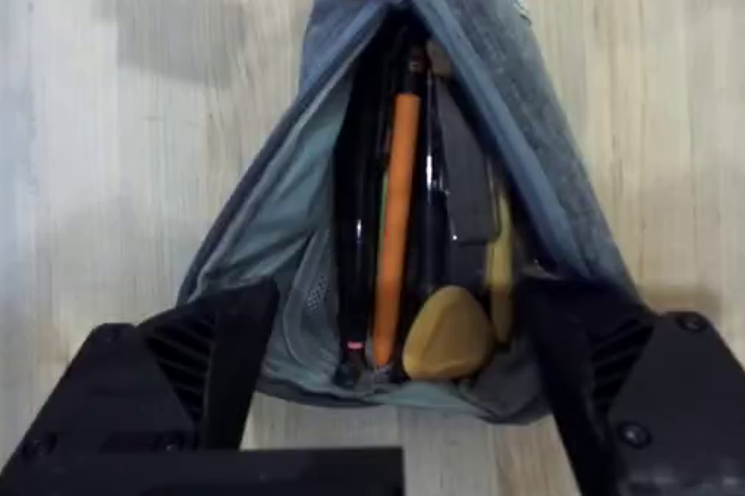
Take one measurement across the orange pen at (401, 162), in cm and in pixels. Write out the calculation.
Real size ≈ 13.0 cm
Edges: (379, 364), (414, 46)
Size in the image = √((414 − 379)² + (364 − 46)²) = 320 px
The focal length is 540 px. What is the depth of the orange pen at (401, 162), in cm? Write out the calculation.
Distance = focal length × real size ÷ size in the image = 540 × 13.0 ÷ 320 = 21.9 cm
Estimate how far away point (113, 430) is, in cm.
11.2
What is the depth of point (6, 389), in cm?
27.3
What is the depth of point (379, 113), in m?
0.216
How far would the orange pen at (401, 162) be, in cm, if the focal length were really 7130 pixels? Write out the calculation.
Distance = focal length × real size ÷ size in the image = 7130 × 13.0 ÷ 320 = 289.7 cm
